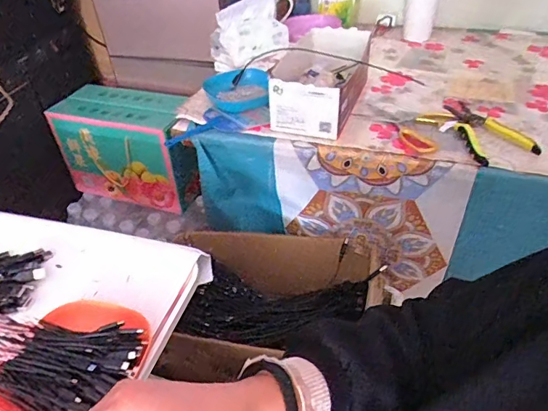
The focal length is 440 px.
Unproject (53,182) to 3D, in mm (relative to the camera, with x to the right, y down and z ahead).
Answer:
(-549, -57, 1083)

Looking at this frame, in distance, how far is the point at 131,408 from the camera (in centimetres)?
22.8

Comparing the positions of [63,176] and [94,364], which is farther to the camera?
[63,176]

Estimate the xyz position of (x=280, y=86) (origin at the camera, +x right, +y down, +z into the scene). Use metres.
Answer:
(0.010, -0.190, 0.707)

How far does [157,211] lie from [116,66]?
36.9 cm

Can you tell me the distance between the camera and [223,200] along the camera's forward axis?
896 mm

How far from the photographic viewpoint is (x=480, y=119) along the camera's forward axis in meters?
0.746

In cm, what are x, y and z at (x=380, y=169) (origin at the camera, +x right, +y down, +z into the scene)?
(17.3, -5.8, 72.0)

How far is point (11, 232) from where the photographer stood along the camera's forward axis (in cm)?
62.4

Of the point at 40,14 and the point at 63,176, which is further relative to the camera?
the point at 63,176

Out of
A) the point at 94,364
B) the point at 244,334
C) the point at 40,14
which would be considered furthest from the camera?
the point at 40,14

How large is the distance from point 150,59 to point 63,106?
0.745 feet

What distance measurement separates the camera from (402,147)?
2.324ft

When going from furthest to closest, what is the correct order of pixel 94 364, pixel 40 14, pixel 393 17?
pixel 393 17 → pixel 40 14 → pixel 94 364

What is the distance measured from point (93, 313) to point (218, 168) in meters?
0.403

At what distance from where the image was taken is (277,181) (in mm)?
783

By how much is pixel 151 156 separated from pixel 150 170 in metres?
0.042

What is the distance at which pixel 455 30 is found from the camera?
107.5 centimetres

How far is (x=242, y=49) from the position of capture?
0.893m

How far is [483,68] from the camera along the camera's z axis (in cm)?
90.9

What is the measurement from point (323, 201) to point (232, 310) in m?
0.254

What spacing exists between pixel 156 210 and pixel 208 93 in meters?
0.384

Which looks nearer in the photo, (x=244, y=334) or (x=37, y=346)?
(x=37, y=346)
